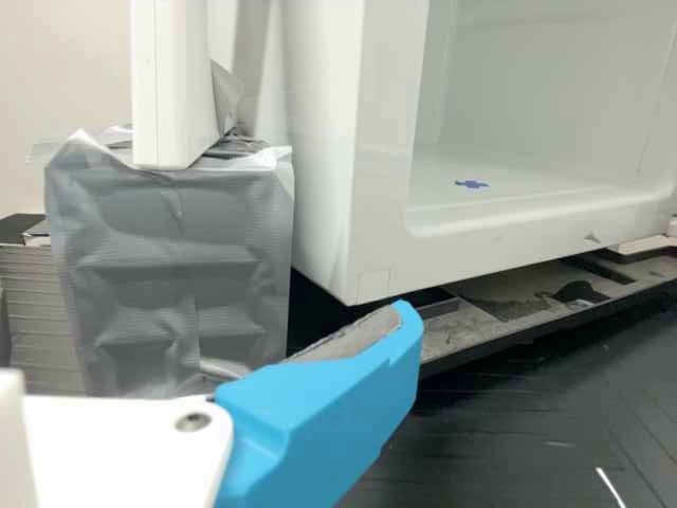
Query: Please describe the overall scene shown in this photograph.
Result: A blue gripper finger on a white mount extends into view in front of a white, box-like unit with an open, pale interior containing a small blue mark. To the left stands a block-shaped object wrapped in silver-grey tape, with a white upright panel above it. The unit is above a dark, worn platform, and a black surface with light scratches is visible at the lower right.
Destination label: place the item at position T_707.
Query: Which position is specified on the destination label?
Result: The destination label specifies position T_707.
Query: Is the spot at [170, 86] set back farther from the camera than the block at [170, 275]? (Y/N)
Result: N
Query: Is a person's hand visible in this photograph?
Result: No, none is visible.
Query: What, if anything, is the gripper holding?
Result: The gripper does not appear to be holding anything.
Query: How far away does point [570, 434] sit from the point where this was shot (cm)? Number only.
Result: 20.4
